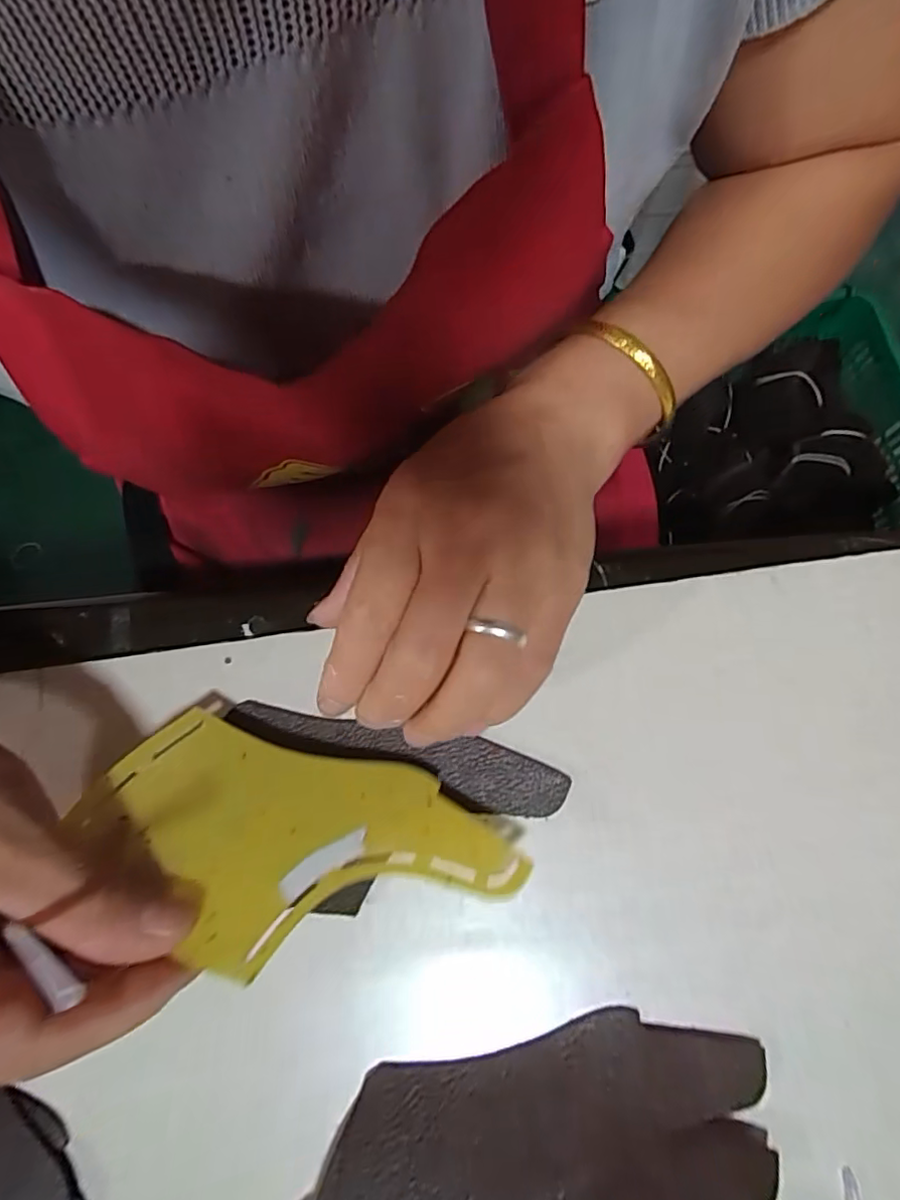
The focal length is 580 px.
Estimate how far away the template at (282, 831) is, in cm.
19.8
